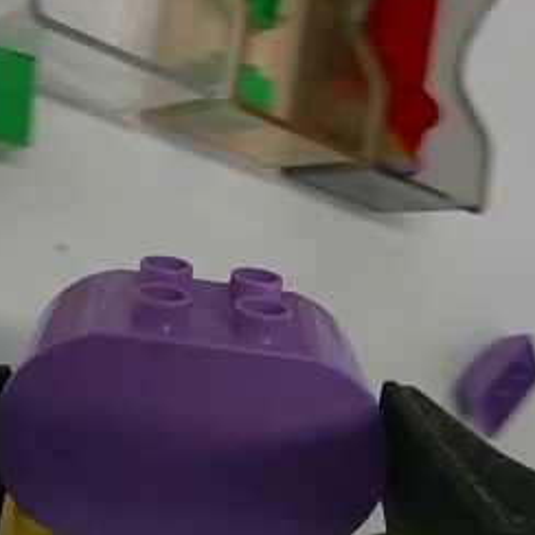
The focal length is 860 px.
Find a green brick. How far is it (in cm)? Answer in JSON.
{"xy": [9, 99], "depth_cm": 28.9}
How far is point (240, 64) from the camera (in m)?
0.307
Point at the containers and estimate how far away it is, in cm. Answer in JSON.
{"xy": [448, 95], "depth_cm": 42.9}
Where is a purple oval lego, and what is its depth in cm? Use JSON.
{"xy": [191, 424], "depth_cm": 12.9}
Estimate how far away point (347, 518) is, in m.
0.137
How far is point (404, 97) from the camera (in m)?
0.400
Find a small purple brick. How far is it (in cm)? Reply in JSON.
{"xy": [498, 380], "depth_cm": 49.6}
